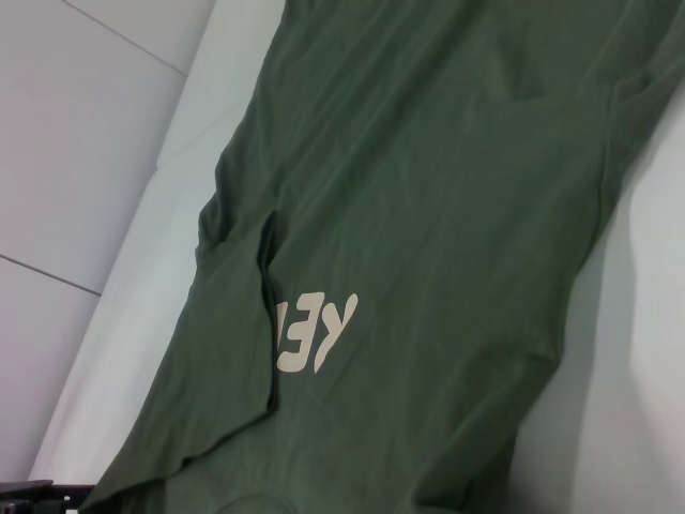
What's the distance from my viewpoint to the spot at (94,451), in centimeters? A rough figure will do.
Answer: around 67 centimeters
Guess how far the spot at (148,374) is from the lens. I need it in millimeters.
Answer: around 637 millimeters
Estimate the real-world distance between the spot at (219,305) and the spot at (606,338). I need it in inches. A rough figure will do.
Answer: around 13 inches
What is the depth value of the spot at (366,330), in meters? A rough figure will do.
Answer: around 0.36 meters
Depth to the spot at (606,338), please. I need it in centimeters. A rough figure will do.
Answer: around 25 centimeters
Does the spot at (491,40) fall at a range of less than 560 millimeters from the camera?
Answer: yes
